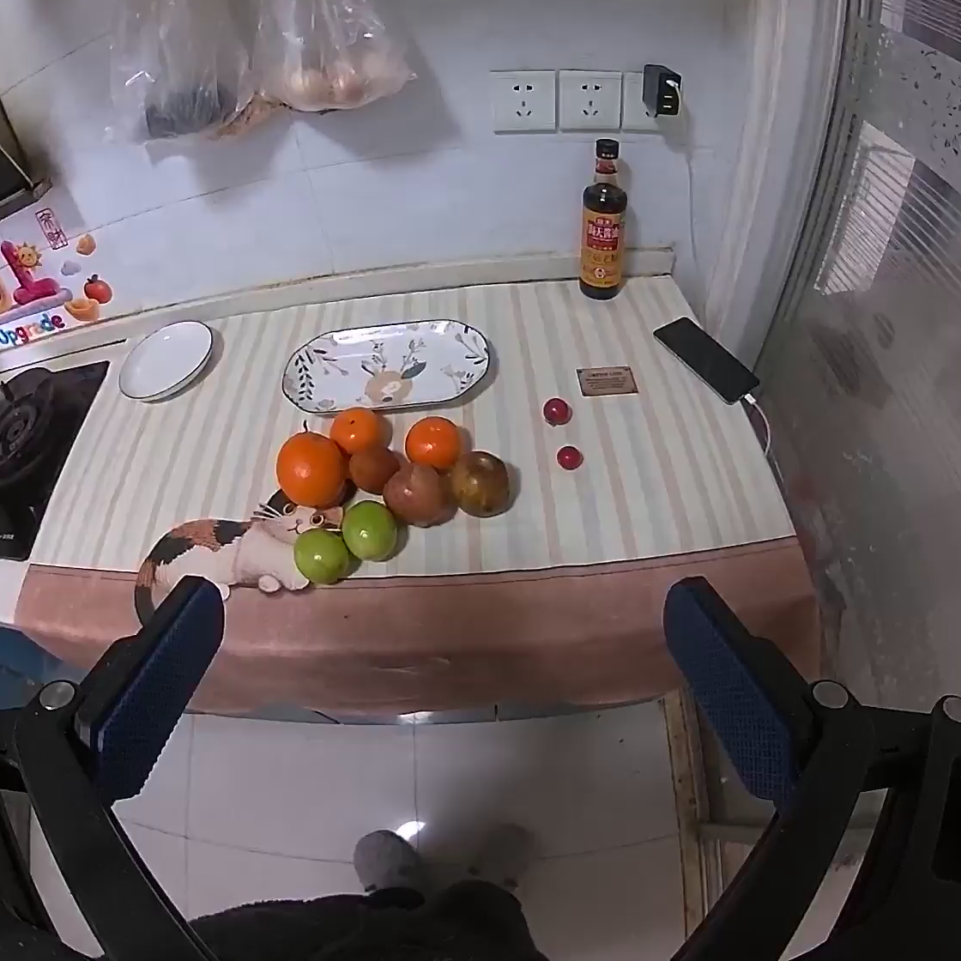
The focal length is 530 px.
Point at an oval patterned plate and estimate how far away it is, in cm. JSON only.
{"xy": [430, 362], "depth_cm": 71.1}
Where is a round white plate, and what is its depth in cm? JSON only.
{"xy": [168, 359], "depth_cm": 79.2}
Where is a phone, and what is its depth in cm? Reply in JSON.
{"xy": [706, 359], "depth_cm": 66.3}
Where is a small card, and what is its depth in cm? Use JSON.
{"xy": [597, 382], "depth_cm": 66.8}
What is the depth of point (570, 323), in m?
0.745
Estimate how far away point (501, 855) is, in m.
0.841
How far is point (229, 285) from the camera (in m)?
0.816
